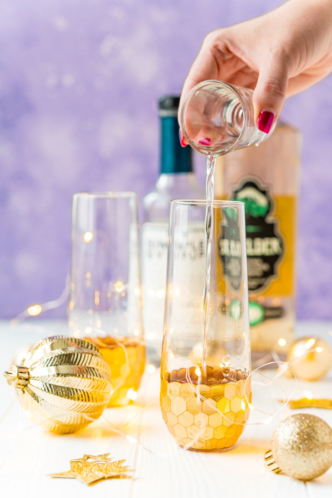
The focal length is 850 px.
<question>the second champagne flute how wide
Use millimeters. Number only.</question>
<answer>53</answer>
<question>Depth-wise, which is further back, the second champagne flute or the gold glitter star confetti near x=94, y=469?</question>
<answer>second champagne flute</answer>
<question>Jaw opening for the small gold ornament near x=62, y=383, in millimeters? Number only.</question>
<answer>66</answer>
